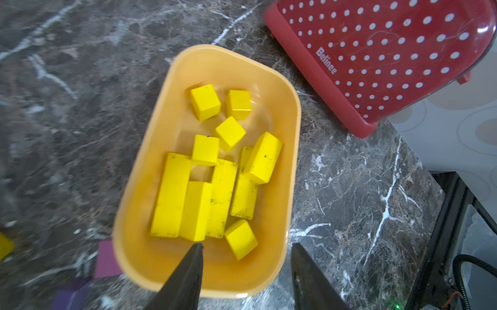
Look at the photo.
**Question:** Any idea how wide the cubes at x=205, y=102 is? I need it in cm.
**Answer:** ~3.5cm

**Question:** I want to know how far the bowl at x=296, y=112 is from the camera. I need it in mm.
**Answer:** ~227mm

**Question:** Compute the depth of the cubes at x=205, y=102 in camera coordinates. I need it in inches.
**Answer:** ~9.0in

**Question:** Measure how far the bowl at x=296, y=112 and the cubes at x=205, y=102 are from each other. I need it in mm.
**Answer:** ~120mm

